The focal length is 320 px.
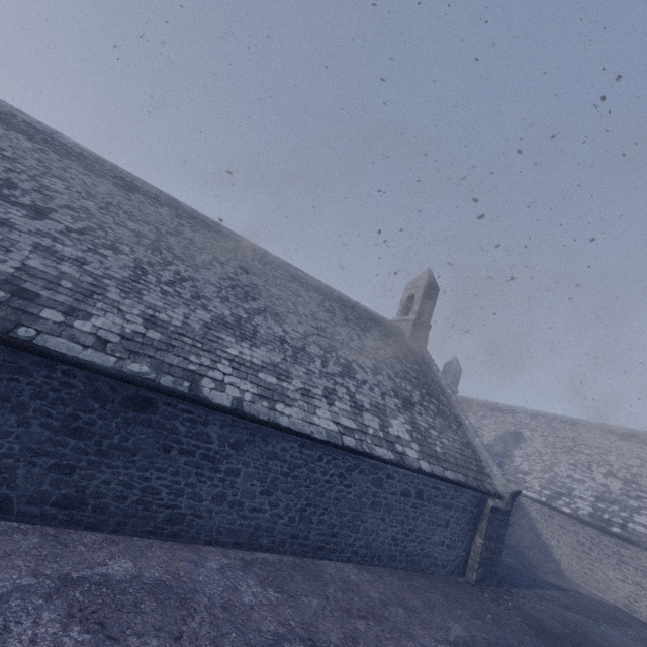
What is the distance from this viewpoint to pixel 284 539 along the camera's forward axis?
25.8 ft

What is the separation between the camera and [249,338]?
937 cm

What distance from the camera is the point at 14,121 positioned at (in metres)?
10.5

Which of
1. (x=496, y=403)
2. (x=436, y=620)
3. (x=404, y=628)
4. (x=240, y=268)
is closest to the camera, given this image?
(x=404, y=628)

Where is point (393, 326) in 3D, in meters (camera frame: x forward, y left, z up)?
(17.69, -3.84, -0.14)

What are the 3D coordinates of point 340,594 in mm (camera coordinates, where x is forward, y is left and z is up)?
(7070, -365, -5932)

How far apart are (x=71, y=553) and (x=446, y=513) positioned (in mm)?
9968

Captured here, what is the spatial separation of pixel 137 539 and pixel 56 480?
1.91 metres

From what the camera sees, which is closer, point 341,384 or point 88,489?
point 88,489

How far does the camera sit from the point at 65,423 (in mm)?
5945

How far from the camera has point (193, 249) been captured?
36.7 feet

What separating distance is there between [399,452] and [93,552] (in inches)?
298

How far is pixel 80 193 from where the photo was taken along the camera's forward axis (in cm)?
970

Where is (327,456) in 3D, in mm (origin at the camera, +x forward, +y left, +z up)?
(8516, -93, -3499)

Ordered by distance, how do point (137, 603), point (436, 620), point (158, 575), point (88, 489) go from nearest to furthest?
1. point (137, 603)
2. point (158, 575)
3. point (88, 489)
4. point (436, 620)

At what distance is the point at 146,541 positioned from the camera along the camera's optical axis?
21.0 ft

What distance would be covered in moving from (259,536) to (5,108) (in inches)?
595

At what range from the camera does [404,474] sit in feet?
32.0

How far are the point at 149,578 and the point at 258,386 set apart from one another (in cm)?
406

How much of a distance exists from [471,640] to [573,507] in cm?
1409

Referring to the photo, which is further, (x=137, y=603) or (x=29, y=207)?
(x=29, y=207)

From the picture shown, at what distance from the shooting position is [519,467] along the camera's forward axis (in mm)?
20906

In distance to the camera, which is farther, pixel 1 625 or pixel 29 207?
pixel 29 207
